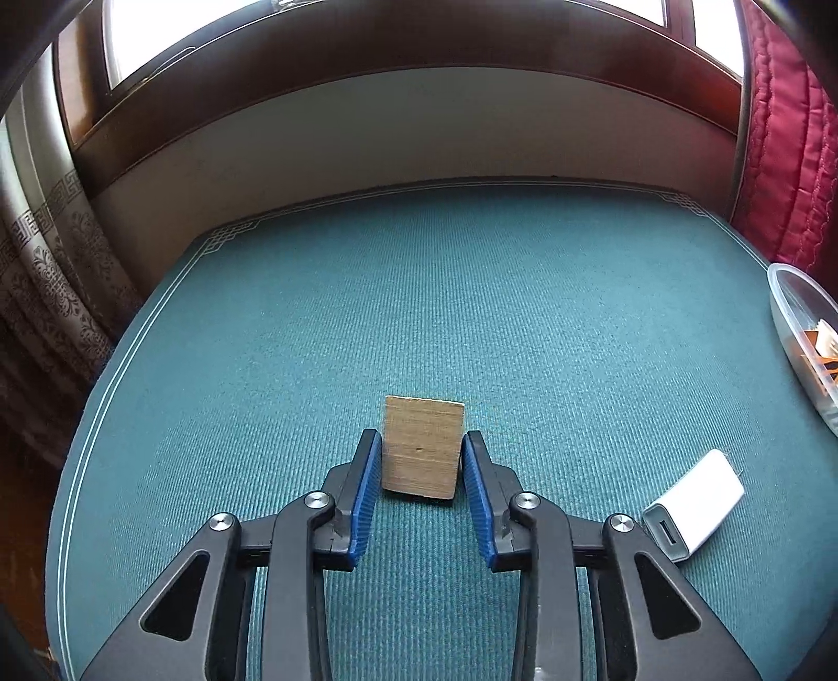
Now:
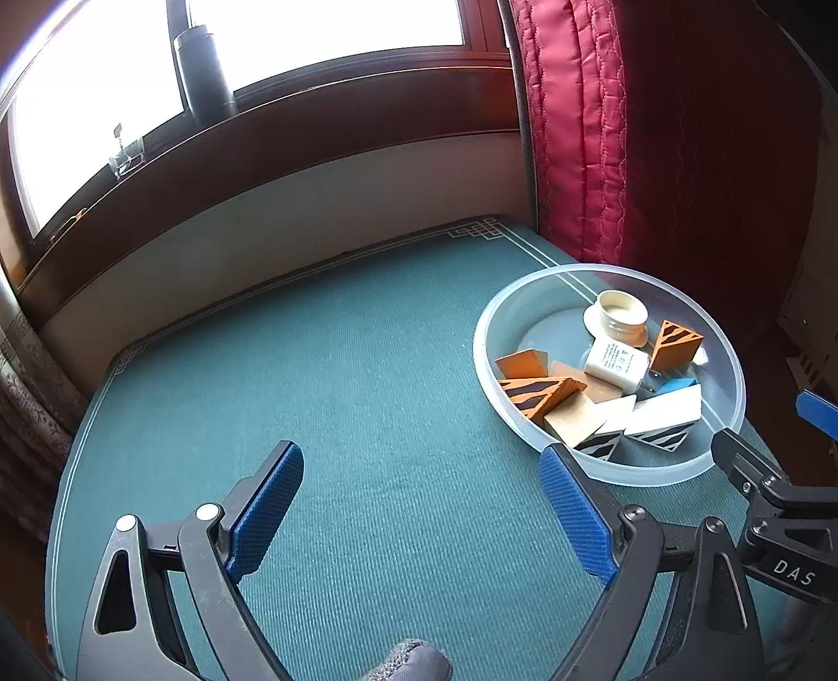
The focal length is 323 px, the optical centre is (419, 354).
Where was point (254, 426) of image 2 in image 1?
[578, 346]
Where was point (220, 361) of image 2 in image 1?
[442, 246]
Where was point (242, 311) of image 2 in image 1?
[442, 198]
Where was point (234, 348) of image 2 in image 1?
[461, 235]
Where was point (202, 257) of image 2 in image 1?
[384, 123]
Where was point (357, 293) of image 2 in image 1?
[612, 220]
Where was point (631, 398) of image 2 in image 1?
out of view
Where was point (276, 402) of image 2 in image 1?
[595, 317]
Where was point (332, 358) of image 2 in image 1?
[638, 281]
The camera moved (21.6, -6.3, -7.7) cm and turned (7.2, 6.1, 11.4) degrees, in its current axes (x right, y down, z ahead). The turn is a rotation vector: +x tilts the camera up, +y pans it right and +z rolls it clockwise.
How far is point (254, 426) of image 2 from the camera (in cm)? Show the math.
In image 1: (578, 346)
Lens distortion: too large to triangulate
Depth by eye ≈ 25.2 cm
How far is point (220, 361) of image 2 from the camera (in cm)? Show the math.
In image 1: (442, 246)
Lens distortion: too large to triangulate
Depth by eye ≈ 33.4 cm
